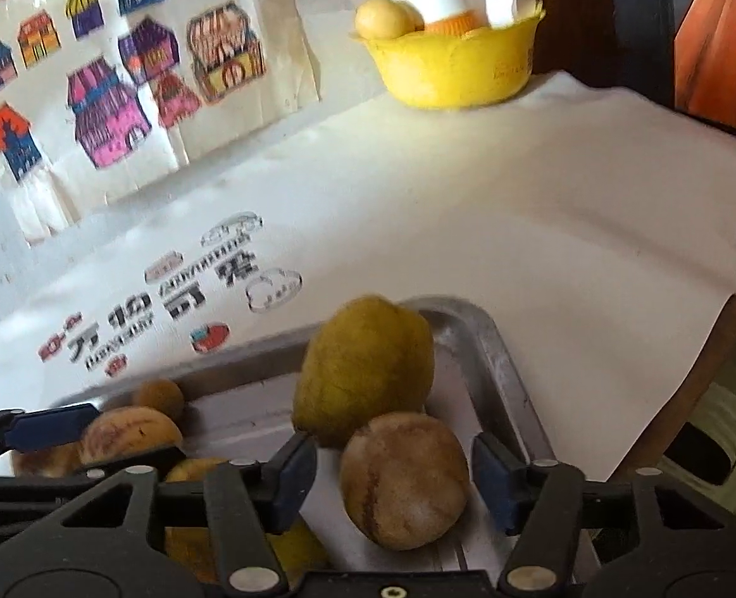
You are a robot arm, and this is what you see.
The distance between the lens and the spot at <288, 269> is 13.1 in.
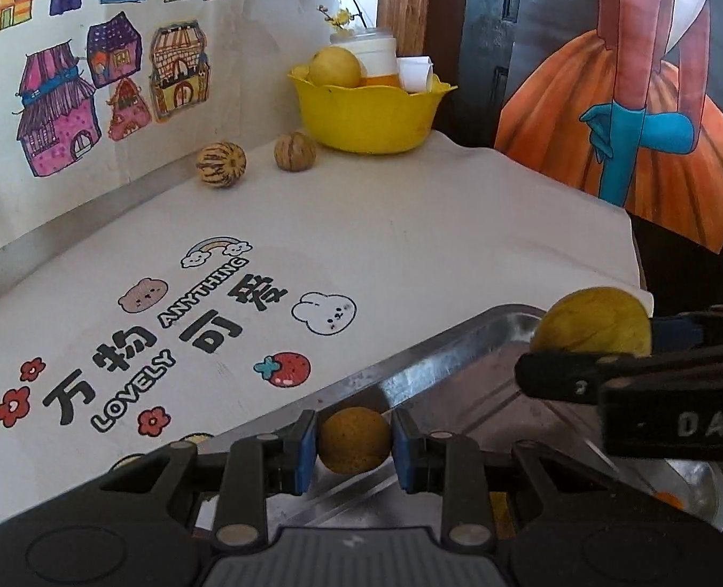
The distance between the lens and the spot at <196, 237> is 12.5 in.
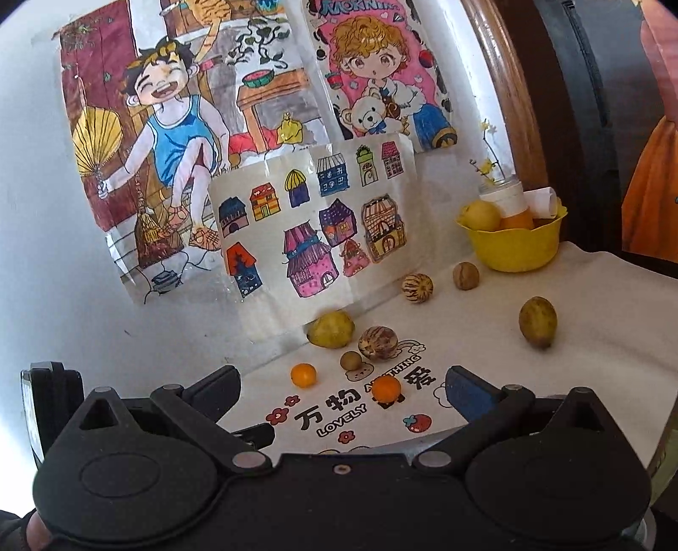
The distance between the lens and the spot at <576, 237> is 23.7 in.
